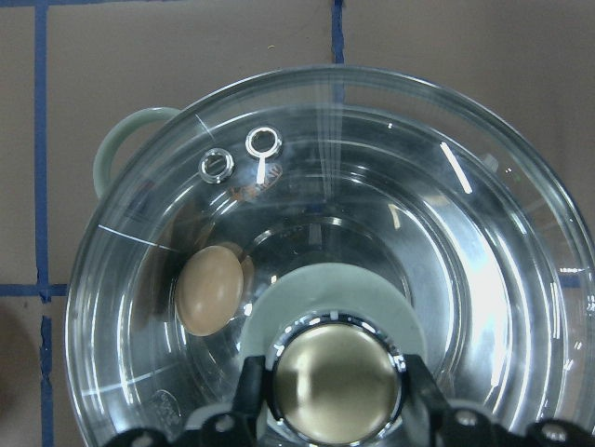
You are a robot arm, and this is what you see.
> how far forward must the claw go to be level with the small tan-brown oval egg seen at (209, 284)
Approximately 10.9 centimetres.
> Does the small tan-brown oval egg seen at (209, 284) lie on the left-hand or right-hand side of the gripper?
Left.
